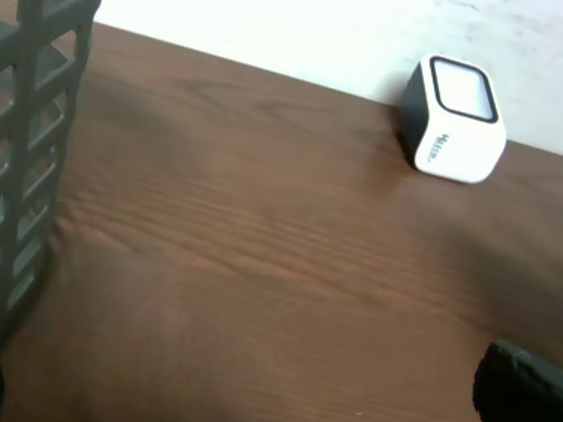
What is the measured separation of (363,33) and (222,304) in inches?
15.84

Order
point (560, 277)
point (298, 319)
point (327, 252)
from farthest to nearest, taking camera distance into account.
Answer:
point (560, 277), point (327, 252), point (298, 319)

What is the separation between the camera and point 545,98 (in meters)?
0.64

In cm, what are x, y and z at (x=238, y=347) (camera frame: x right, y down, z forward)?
(-2.5, 7.9, 28.2)

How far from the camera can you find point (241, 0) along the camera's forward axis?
543mm

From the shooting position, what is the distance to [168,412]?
9.40 inches

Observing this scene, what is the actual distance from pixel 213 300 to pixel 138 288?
1.82 inches

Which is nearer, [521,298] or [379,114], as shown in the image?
[521,298]

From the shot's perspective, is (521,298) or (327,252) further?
(521,298)

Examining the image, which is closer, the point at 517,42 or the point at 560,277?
the point at 560,277

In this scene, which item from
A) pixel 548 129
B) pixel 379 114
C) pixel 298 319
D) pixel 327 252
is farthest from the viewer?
pixel 548 129

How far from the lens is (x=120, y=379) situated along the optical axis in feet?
0.79

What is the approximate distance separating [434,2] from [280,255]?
1.233ft

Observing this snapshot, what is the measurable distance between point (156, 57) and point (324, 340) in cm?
36.7

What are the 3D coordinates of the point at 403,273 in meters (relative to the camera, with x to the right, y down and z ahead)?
(0.092, 0.047, 0.385)

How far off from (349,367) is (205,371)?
0.09 metres

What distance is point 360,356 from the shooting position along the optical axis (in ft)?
1.01

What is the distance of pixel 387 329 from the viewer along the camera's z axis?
0.33m

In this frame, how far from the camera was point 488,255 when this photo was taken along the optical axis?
17.47 inches

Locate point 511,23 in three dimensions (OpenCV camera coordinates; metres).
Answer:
(0.261, -0.215, 0.573)

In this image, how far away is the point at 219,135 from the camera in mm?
443

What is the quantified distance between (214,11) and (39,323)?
0.42m

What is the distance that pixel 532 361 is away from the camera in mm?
86
